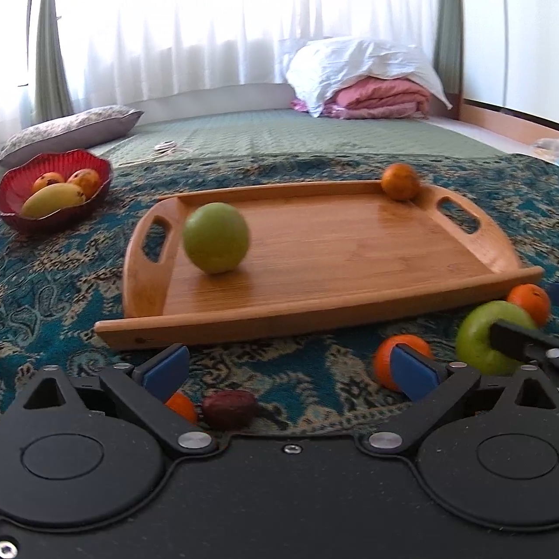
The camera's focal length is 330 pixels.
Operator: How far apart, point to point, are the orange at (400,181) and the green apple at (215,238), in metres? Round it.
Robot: About 0.27 m
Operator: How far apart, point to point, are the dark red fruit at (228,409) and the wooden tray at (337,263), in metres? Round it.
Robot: About 0.17 m
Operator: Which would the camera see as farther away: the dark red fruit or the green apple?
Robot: The green apple
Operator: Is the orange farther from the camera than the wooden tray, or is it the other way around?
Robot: The orange
